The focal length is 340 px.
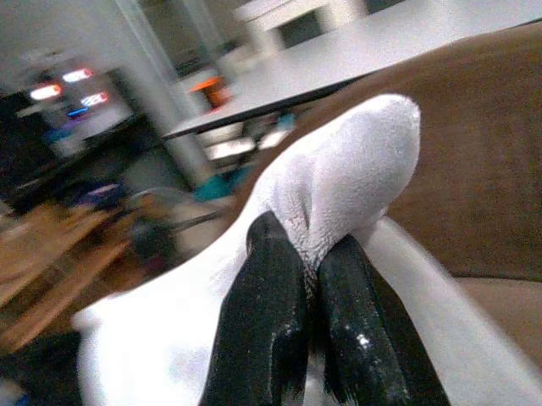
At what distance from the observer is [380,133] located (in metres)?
0.070

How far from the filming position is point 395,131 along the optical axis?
0.069 m

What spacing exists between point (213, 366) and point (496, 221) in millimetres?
572

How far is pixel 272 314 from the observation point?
61mm

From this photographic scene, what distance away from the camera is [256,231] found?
0.081m

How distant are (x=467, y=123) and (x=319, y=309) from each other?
540 millimetres

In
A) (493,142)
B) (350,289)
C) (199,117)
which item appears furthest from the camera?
(199,117)

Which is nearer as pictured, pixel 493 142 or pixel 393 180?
pixel 393 180

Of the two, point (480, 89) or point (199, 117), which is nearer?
point (480, 89)

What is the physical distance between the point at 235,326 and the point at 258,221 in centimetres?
2.9

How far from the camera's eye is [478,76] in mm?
501

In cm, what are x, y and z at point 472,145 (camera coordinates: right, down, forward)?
(29.8, -8.4, 50.6)

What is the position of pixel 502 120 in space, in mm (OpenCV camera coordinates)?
(327, -116, 482)

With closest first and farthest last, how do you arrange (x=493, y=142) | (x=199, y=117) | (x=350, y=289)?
(x=350, y=289) < (x=493, y=142) < (x=199, y=117)

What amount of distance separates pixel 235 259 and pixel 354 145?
0.057 m

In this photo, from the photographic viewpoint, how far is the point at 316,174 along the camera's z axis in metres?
0.077

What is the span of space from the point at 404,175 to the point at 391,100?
0.016 m

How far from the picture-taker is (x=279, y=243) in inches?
2.92

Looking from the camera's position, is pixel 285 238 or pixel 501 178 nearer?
pixel 285 238

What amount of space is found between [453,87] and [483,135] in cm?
8.8

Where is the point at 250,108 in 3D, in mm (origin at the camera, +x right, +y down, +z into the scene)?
(-57, -239, 874)

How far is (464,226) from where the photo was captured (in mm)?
536

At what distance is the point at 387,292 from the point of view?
0.066 meters
